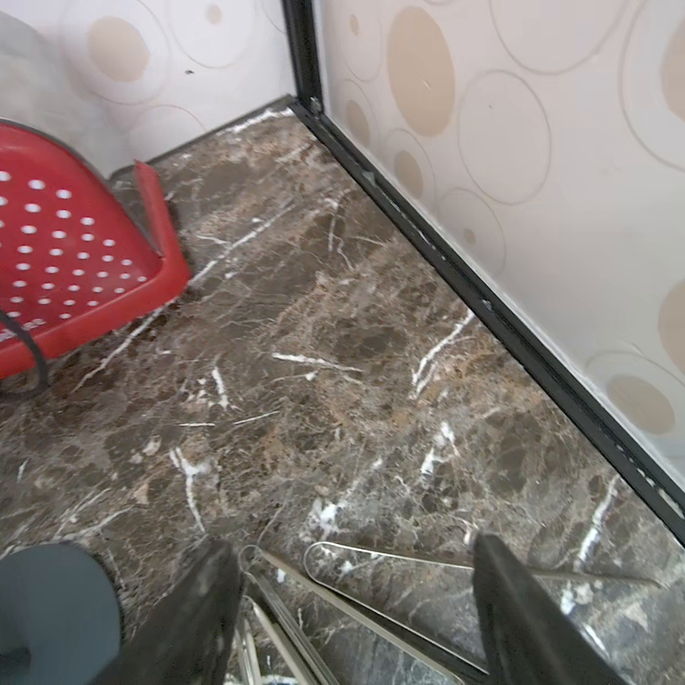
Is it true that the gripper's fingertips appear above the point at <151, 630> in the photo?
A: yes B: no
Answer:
A
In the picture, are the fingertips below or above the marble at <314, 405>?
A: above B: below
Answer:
B
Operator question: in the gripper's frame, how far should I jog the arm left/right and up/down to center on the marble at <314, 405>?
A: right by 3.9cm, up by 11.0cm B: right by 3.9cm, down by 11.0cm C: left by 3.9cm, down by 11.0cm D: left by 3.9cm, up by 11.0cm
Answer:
C
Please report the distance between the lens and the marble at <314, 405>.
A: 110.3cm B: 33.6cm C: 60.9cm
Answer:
B
